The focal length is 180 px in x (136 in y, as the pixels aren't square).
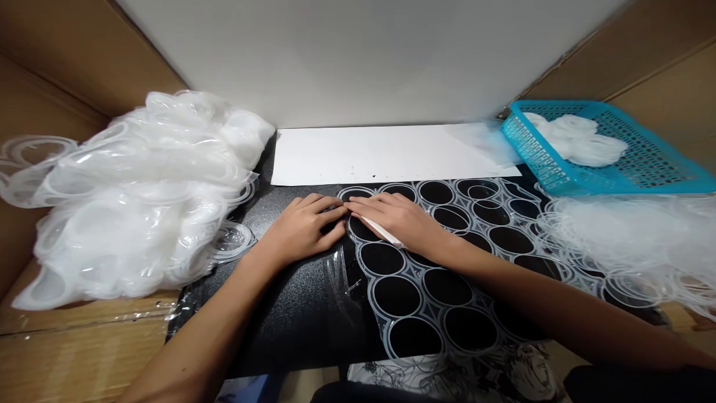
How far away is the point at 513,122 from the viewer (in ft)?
1.30

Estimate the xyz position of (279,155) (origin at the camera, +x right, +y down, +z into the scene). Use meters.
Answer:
(-0.157, -0.122, 0.343)

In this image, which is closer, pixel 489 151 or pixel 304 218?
pixel 304 218

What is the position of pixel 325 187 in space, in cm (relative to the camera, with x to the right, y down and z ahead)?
(-6.1, -3.4, 32.3)

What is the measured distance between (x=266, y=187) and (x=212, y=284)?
20.3cm

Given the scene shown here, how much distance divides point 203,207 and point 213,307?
0.16m

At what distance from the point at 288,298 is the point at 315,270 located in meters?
0.06

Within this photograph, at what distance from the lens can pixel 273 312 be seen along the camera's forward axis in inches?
9.12

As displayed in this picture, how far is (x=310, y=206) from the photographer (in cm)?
23.9

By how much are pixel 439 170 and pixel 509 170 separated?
5.62 inches

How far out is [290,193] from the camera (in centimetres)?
31.1

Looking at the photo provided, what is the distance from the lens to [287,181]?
0.32 meters

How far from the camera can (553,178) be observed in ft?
1.12

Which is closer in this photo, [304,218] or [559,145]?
[304,218]

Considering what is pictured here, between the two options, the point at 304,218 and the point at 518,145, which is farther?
the point at 518,145

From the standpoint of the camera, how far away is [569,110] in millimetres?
416

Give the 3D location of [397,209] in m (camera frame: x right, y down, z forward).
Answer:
(0.050, 0.013, 0.247)

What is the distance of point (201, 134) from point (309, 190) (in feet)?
0.63

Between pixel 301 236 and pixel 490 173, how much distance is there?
386mm

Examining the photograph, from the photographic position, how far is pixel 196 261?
23.1cm

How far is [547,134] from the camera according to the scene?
39.3 centimetres
